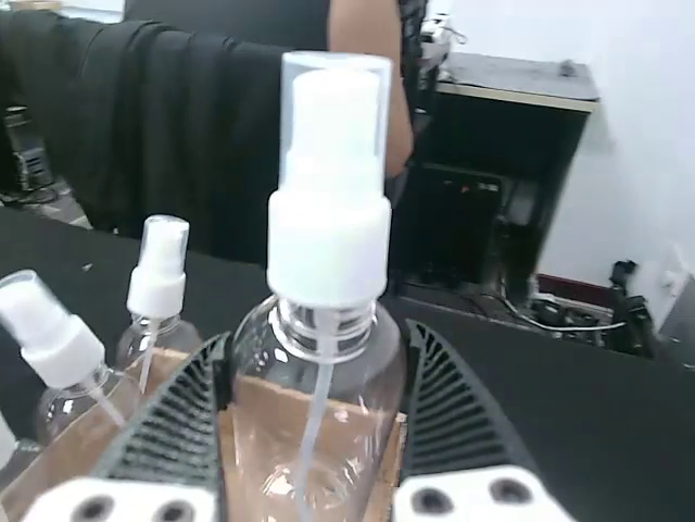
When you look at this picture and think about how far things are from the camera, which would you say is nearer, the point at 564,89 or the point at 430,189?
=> the point at 564,89
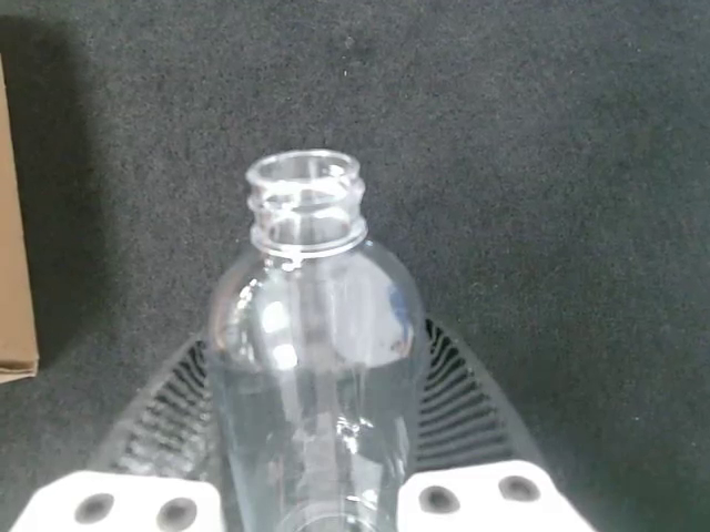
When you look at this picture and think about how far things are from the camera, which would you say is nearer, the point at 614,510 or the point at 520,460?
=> the point at 520,460
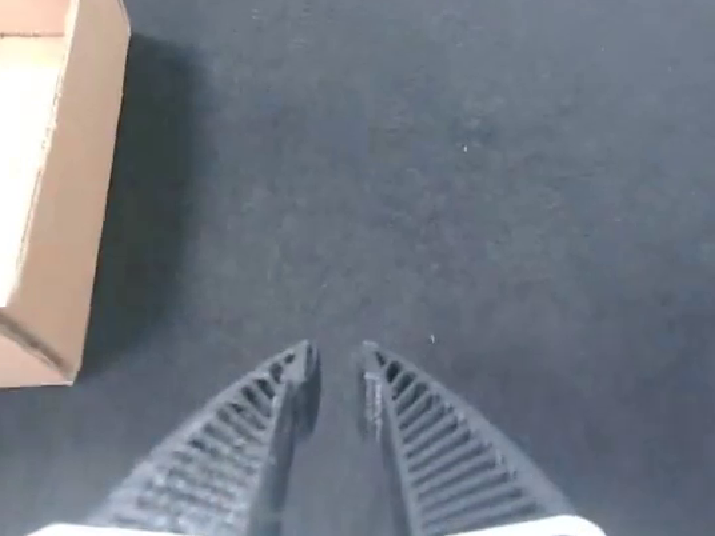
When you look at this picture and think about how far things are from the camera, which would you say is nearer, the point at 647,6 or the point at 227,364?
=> the point at 227,364
